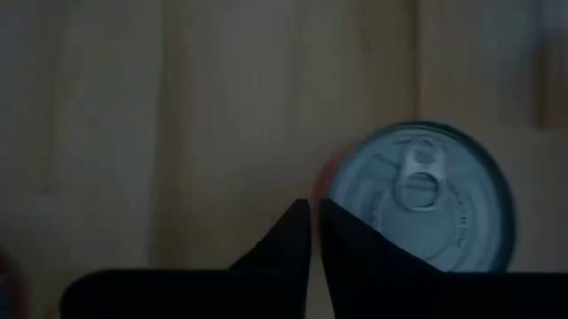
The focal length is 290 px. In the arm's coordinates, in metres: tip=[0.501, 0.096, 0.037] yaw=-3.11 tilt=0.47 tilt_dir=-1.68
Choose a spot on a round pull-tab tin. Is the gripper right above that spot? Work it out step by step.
Round pull-tab tin: at (419, 182)
Spot straight below the gripper: (301, 205)
Offset right in the image ≈ 0.045 m
Offset up in the image ≈ 0.011 m
Image right, in the arm's axes = (cos(yaw), sin(yaw)) = (cos(-3.11), sin(-3.11)) = (-1.000, -0.032)
Image up, in the arm's axes = (-sin(yaw), cos(yaw)) = (0.032, -1.000)
Move = offset right × image right + offset up × image up = 0.045 × (-1.000, -0.032) + 0.011 × (0.032, -1.000) = (-0.045, -0.012) m
Goal = tip + move = (0.501, 0.096) + (-0.045, -0.012) = (0.456, 0.084) m
Length of the move = √((-0.045)² + (-0.012)²) = 0.047 m
Lined up (within 0.02 m)? 0.047 ≥ 0.02, so no
